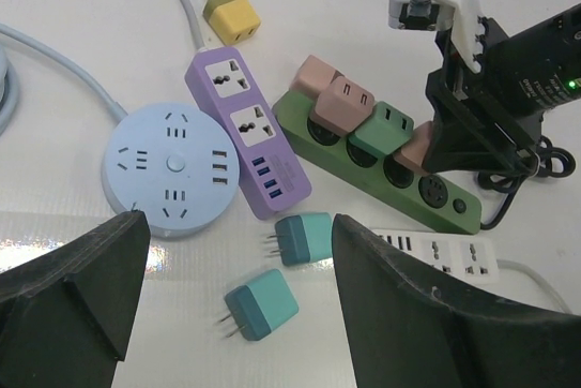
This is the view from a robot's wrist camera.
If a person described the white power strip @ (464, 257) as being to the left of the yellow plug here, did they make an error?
Yes.
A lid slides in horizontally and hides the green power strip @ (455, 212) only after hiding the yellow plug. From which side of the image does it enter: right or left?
Left.
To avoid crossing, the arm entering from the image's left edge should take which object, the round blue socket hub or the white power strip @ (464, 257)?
The round blue socket hub.
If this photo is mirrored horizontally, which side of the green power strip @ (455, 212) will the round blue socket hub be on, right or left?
Right.
